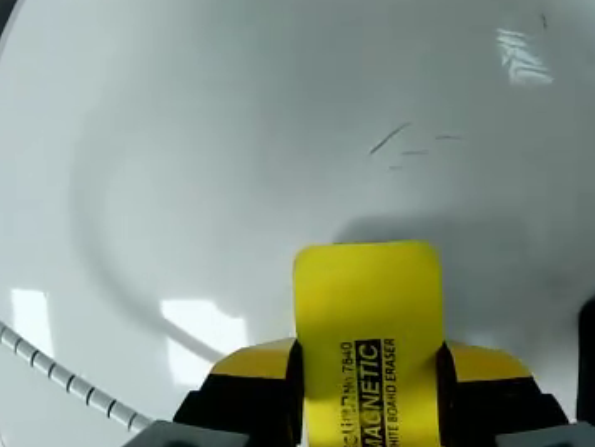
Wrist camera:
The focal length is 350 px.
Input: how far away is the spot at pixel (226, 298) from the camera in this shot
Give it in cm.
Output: ~15.5 cm
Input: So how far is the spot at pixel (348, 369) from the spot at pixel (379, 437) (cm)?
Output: ~2.5 cm
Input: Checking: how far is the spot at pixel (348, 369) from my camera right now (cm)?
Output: ~9.8 cm
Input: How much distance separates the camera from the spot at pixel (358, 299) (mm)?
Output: ~101 mm
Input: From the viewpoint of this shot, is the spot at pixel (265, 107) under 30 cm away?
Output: yes
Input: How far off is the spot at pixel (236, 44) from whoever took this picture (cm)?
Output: ~16.8 cm
